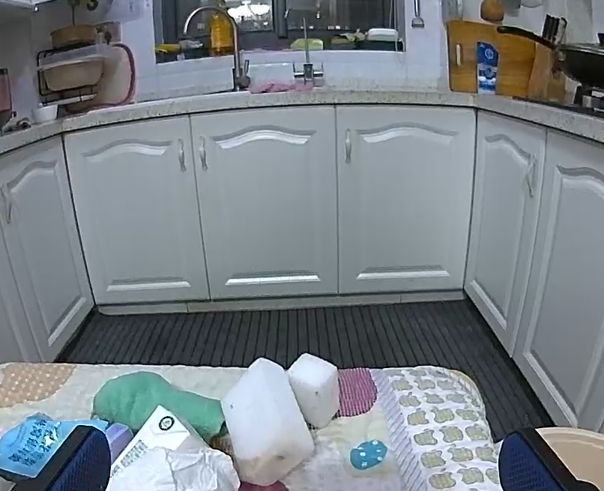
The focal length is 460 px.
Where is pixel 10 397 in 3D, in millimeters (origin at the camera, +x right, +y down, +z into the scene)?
(-328, 161, 421)

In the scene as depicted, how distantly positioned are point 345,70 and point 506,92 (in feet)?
2.21

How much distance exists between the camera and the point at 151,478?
233 mm

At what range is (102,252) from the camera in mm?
1555

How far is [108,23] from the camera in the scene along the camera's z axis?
1.76 meters

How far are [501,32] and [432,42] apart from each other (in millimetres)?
791

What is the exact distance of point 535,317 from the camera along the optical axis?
1086 mm

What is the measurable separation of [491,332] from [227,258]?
0.93m

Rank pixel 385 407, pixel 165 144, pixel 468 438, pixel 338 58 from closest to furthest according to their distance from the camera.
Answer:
pixel 468 438 → pixel 385 407 → pixel 165 144 → pixel 338 58

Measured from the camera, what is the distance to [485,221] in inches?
55.80

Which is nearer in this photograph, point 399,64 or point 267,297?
point 267,297

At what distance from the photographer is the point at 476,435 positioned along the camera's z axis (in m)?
0.35

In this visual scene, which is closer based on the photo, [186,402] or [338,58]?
[186,402]

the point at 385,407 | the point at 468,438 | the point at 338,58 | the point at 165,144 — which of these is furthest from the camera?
the point at 338,58

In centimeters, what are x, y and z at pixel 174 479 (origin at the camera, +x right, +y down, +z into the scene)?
(-7.6, 13.7, 24.0)

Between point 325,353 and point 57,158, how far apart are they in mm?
1085

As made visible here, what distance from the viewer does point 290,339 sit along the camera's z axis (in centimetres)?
146.5

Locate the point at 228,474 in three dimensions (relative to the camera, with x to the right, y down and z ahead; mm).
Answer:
(-49, 149, 274)

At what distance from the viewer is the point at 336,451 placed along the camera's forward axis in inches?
14.02

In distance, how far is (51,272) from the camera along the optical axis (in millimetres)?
1303

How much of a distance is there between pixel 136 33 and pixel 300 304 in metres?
1.37

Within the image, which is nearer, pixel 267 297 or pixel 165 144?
pixel 165 144

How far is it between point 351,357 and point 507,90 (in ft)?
3.79
